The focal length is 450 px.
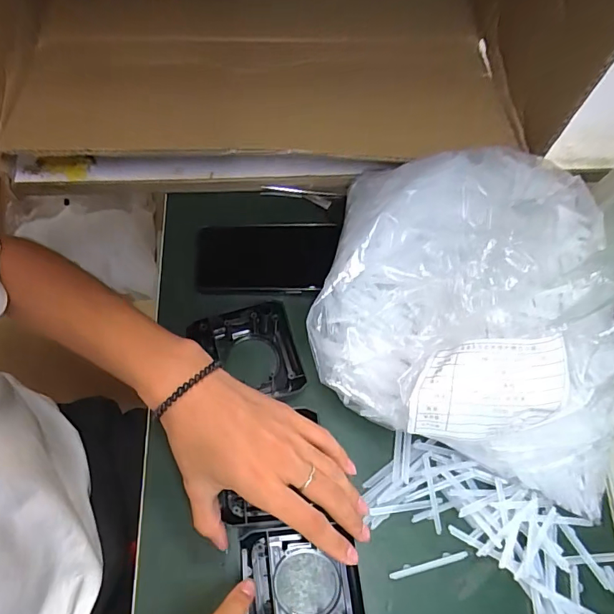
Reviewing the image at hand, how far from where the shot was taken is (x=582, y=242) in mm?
391

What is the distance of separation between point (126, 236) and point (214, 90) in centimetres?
50.9

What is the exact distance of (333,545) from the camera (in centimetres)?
29.3

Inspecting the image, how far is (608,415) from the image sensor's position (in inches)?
13.75

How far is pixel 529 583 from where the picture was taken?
0.35 metres

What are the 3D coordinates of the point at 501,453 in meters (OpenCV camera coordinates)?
(0.146, 0.113, 0.346)

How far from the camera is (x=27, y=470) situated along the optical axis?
0.35 meters

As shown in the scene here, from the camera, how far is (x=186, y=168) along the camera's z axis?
0.48 m

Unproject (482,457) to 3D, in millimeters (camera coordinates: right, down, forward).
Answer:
(138, 122, 362)

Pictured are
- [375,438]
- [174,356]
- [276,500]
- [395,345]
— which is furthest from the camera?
[375,438]

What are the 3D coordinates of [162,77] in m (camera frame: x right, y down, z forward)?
(-0.163, -0.248, 0.529)

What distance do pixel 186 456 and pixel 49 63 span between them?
52.0 cm

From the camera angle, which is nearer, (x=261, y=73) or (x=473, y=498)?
(x=473, y=498)

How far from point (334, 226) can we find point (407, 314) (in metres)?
0.14

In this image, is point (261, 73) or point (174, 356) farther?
point (261, 73)

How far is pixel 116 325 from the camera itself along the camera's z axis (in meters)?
0.33

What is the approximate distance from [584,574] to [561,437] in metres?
0.13

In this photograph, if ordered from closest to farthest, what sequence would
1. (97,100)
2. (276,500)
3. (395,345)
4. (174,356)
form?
(276,500) < (174,356) < (395,345) < (97,100)

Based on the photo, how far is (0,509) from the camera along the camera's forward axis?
0.31 m

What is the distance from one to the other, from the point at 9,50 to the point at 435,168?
0.54m

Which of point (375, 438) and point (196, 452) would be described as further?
point (375, 438)

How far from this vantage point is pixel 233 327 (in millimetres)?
411

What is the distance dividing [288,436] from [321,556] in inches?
4.64
